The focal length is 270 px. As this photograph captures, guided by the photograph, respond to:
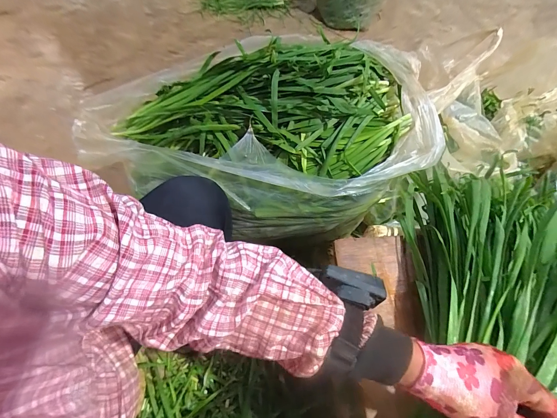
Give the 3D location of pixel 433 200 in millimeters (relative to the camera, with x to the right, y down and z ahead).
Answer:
(250, -14, 434)

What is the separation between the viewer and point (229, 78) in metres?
0.514

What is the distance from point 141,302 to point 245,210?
0.294 meters

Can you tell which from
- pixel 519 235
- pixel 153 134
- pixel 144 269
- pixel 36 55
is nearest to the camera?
pixel 144 269

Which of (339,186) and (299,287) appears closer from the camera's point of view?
(299,287)

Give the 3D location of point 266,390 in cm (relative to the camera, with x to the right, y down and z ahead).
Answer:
(-2.6, 40.3, 59.6)

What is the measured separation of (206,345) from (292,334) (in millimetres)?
82

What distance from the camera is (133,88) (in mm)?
574

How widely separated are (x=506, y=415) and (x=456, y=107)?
0.911 meters

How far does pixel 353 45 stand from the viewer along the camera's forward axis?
529mm

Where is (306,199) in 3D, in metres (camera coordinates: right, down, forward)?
(0.050, -0.016, 0.476)

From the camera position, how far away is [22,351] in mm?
168

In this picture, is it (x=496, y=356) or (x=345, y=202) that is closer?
(x=496, y=356)

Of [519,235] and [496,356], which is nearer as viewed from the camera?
[496,356]

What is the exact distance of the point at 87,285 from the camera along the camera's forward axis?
17.8 centimetres

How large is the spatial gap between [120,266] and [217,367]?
22.68 inches

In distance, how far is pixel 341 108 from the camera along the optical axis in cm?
47.0

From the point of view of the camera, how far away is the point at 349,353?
0.245 m

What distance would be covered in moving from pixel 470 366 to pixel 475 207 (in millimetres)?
228

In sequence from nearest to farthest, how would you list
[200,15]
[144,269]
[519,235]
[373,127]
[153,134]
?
[144,269]
[519,235]
[373,127]
[153,134]
[200,15]

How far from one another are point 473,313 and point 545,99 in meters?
0.917

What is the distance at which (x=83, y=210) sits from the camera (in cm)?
17.7

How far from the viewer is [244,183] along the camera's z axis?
0.471m
